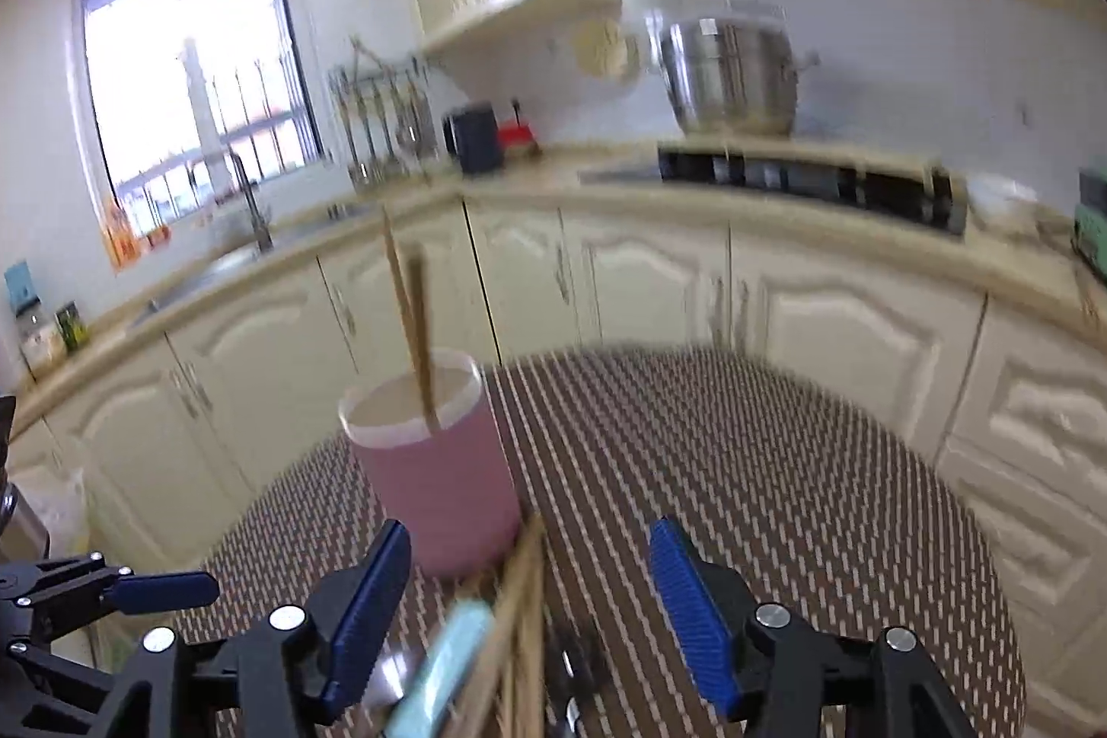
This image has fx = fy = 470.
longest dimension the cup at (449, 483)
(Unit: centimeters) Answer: 12.3 centimeters
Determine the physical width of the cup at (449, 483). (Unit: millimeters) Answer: 73 millimeters
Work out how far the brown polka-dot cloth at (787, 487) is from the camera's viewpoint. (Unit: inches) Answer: 10.6 inches
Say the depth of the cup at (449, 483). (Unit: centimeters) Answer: 23.6 centimeters
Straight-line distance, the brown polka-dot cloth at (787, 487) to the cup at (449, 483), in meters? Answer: 0.210 meters
